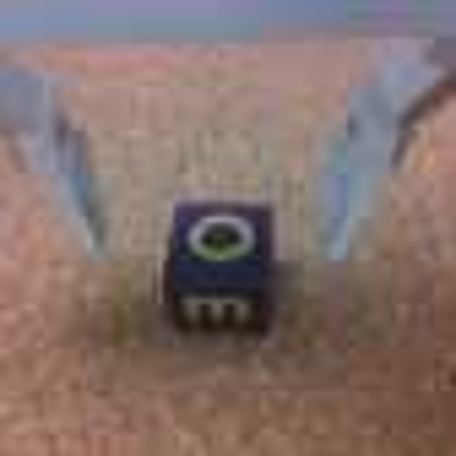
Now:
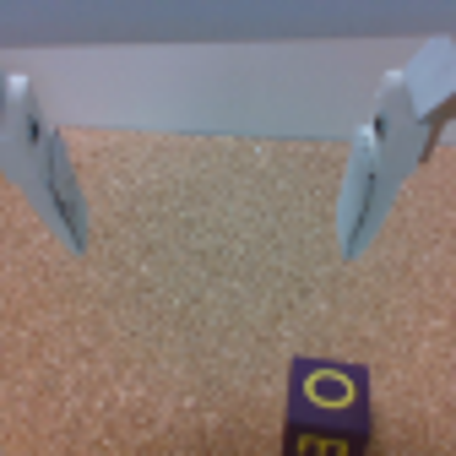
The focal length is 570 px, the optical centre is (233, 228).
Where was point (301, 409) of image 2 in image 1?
[185, 266]
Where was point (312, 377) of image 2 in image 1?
[199, 225]
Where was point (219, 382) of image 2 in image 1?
[106, 247]
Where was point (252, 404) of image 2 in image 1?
[145, 268]
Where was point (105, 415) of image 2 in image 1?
out of view
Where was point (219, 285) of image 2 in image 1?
[113, 135]
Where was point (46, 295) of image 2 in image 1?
out of view
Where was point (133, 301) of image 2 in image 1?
[4, 162]
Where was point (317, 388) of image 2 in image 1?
[205, 237]
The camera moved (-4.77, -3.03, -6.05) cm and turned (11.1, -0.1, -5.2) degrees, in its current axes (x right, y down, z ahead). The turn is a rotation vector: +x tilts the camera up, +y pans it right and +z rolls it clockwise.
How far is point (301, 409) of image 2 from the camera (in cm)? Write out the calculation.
In image 1: (185, 266)
Lens distortion: small
Without the rotation = (185, 266) rotated by (-11.1, 0.1, 5.2) degrees = (176, 375)
Parallax in x = 176 − 301 = -125 px
Pixels from centre = 176 − 233 = -57 px
Depth = (focal length × move right − pixels from centre × move ahead) / parallax = (570 × (-4.77) − (-57) × (-6.05)) / (-125) = (-2718.9 − 344.85) / (-125) = -3063.75 / (-125) = 24.5 cm
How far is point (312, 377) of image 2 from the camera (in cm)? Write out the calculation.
In image 1: (199, 225)
Lens distortion: small
Without the rotation = (199, 225) rotated by (-11.1, 0.1, 5.2) degrees = (195, 333)
Parallax in x = 195 − 312 = -117 px
Pixels from centre = 195 − 233 = -38 px
Depth = (focal length × move right − pixels from centre × move ahead) / parallax = (570 × (-4.77) − (-38) × (-6.05)) / (-117) = (-2718.9 − 229.9) / (-117) = -2948.8 / (-117) = 25.2 cm
